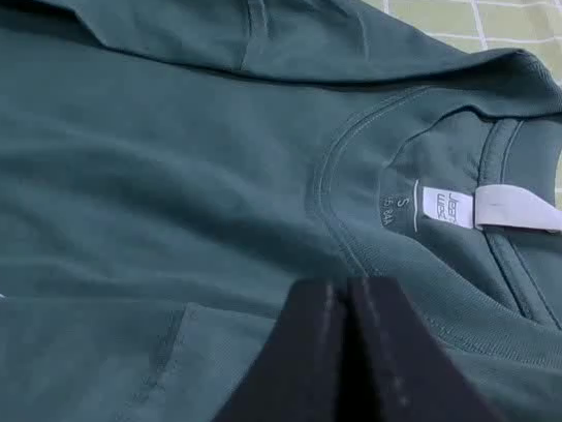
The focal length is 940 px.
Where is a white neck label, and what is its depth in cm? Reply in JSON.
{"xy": [463, 208], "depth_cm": 36.1}
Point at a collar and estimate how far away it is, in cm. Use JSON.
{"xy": [514, 150], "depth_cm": 39.6}
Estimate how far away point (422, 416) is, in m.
0.082
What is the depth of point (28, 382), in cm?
27.8
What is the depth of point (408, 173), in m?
0.377
